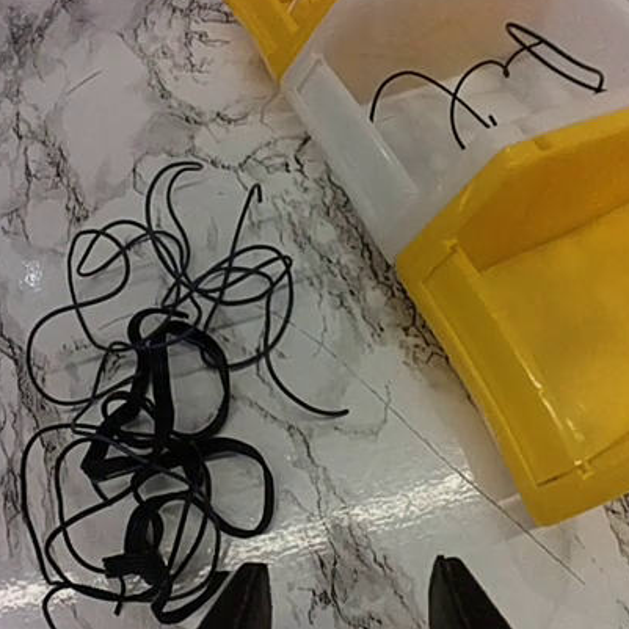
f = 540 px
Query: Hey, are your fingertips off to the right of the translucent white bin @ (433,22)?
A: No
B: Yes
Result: A
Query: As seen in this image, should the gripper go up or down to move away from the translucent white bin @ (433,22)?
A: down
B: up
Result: A
